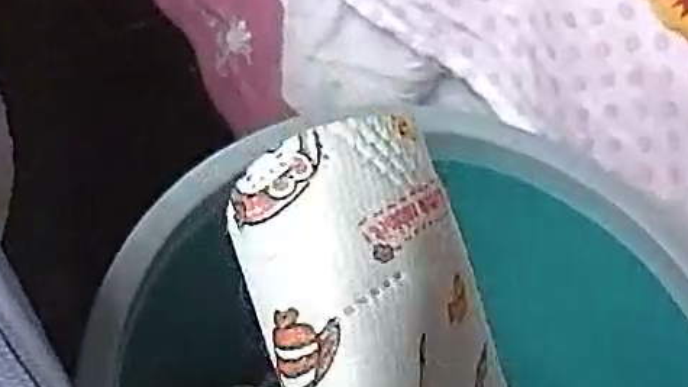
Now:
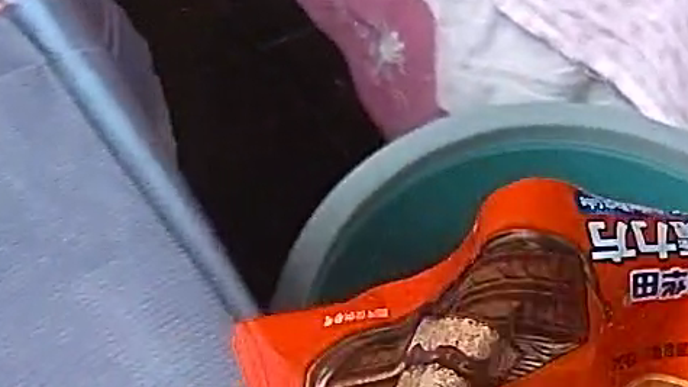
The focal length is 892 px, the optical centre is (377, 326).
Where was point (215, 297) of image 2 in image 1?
[2, 346]
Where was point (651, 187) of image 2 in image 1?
[495, 195]
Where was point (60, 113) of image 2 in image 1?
out of view
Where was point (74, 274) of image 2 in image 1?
out of view
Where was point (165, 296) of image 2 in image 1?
out of view
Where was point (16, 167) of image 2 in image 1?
out of view
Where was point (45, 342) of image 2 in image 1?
out of view
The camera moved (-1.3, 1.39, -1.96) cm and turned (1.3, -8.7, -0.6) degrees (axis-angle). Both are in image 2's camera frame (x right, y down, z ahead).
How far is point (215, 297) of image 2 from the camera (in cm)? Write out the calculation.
Match in image 1: (2, 346)
Lens distortion: too large to triangulate
Depth ≈ 20.2 cm
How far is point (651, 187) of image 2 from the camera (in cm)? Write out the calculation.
Match in image 1: (495, 195)
Lens distortion: too large to triangulate
Depth ≈ 35.0 cm
